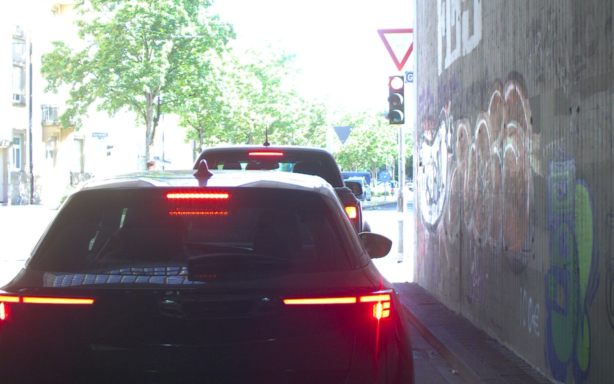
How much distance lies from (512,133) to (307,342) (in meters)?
5.73

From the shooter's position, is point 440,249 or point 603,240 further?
point 440,249

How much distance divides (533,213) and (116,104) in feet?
174

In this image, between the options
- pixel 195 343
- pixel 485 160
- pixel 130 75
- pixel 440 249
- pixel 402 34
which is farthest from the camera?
pixel 130 75

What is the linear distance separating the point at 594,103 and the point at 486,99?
152 inches

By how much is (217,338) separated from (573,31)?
4.23m

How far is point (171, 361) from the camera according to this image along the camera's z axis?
4.31 meters

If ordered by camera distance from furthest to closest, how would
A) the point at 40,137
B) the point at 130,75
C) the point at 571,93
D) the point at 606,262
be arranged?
the point at 40,137
the point at 130,75
the point at 571,93
the point at 606,262

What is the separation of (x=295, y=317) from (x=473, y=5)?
7.91 m

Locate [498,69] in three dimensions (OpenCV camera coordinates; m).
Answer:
(1.68, -1.06, 10.29)

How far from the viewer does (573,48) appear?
25.0ft

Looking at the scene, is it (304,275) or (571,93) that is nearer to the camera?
(304,275)

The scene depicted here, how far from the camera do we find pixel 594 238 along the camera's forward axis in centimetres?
712

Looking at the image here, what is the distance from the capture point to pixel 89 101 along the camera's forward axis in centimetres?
6757

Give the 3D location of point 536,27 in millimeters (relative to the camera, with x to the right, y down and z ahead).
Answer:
(1718, -1226, 8786)

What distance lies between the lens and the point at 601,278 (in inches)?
271

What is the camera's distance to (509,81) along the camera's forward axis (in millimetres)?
9871

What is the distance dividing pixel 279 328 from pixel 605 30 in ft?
11.5

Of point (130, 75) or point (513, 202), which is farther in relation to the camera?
point (130, 75)

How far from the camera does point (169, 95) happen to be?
59609 mm

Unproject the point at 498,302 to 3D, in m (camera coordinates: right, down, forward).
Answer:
(1.69, 0.97, 10.36)

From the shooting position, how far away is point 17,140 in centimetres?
5773

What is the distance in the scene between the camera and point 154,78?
53.2m
